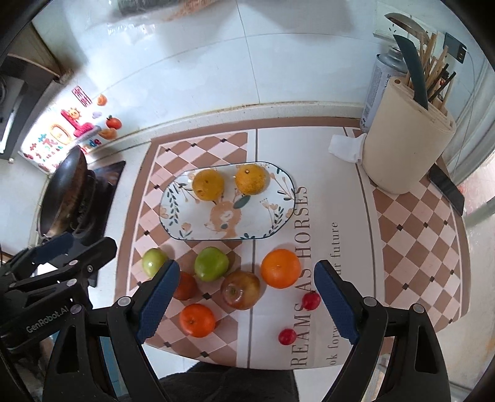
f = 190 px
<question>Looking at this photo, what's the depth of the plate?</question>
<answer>Estimated at 14.2 inches.</answer>
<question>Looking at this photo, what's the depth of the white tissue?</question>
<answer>Estimated at 14.5 inches.</answer>
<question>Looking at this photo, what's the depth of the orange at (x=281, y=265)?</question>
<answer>Estimated at 10.8 inches.</answer>
